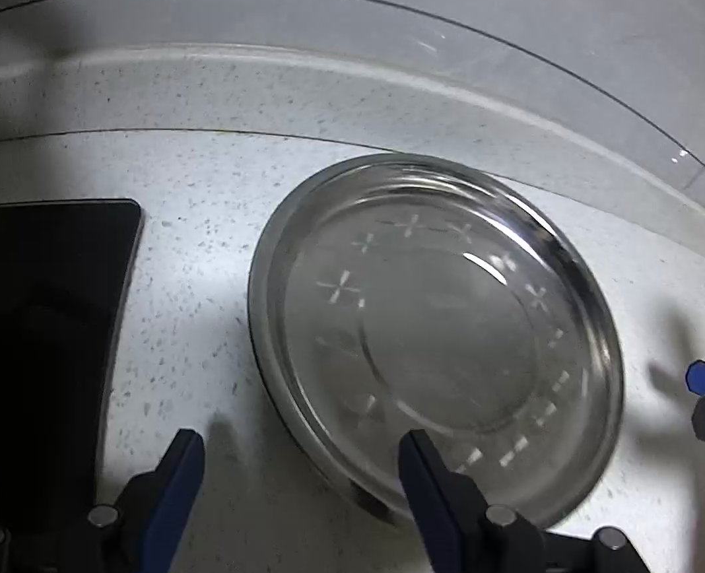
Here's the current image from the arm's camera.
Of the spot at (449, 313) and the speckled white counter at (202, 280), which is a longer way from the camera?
the spot at (449, 313)
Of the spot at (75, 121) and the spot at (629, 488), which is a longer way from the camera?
the spot at (75, 121)
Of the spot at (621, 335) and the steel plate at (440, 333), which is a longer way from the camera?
the spot at (621, 335)
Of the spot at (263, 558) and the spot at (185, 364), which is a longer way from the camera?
the spot at (185, 364)
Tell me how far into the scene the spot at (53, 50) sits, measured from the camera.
14.8 centimeters
